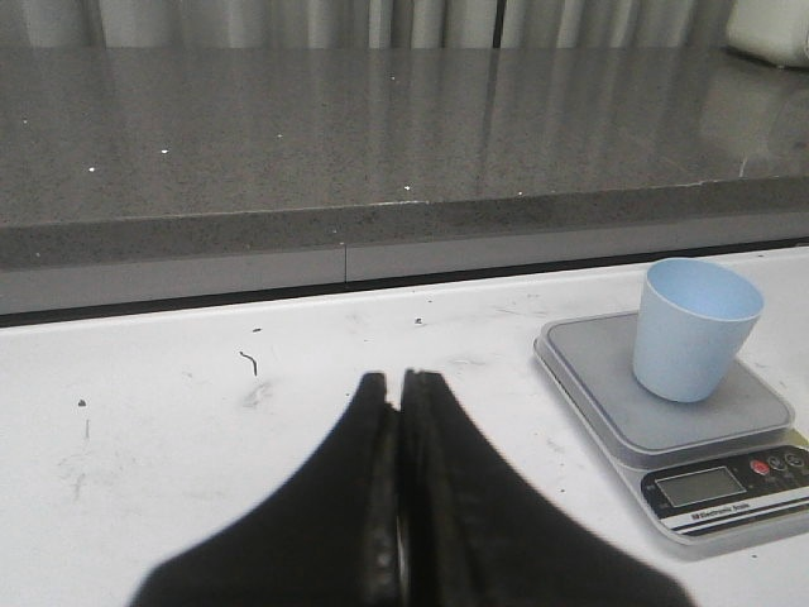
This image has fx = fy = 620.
Determine the length of the cup. Give it in cm.
=> 10 centimeters.
